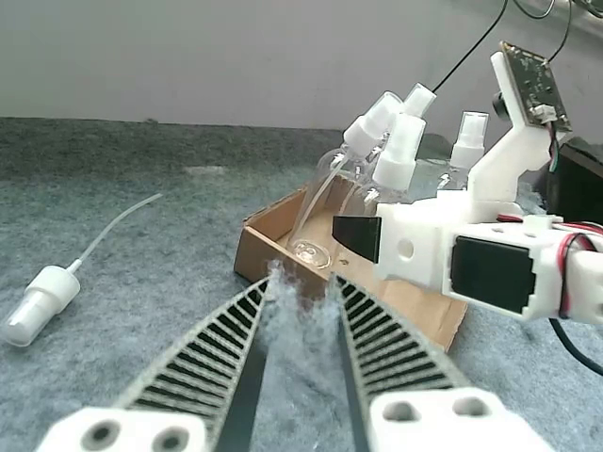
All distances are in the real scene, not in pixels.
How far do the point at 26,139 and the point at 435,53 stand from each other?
0.544 meters

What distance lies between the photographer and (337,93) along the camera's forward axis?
58.5cm

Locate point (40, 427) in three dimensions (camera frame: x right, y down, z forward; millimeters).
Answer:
(-119, 92, 193)

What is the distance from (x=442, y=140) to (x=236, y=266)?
56.3cm

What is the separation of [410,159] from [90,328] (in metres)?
0.211

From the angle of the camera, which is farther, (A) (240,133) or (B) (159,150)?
(A) (240,133)

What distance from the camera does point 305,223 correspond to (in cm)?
39.5

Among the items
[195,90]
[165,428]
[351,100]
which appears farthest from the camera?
[351,100]

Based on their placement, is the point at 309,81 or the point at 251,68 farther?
the point at 309,81

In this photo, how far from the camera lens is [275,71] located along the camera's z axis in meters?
0.512

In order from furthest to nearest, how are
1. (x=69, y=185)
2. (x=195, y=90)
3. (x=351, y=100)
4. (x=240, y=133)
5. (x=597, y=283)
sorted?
1. (x=351, y=100)
2. (x=240, y=133)
3. (x=195, y=90)
4. (x=69, y=185)
5. (x=597, y=283)

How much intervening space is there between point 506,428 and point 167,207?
1.059 feet

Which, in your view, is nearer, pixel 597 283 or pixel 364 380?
pixel 364 380

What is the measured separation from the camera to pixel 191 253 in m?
0.318

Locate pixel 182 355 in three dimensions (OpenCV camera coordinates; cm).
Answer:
(-2.8, 3.0, 10.0)

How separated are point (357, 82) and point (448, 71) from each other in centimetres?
18.2

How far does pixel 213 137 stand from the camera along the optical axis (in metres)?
0.485

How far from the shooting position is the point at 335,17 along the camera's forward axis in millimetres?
509

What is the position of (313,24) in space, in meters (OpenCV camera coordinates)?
(0.013, -0.236, 0.499)

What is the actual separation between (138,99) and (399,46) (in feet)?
1.178

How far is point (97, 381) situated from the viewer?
21.8 cm

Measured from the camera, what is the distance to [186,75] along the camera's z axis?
1.502 ft

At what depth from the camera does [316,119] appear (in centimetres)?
59.3
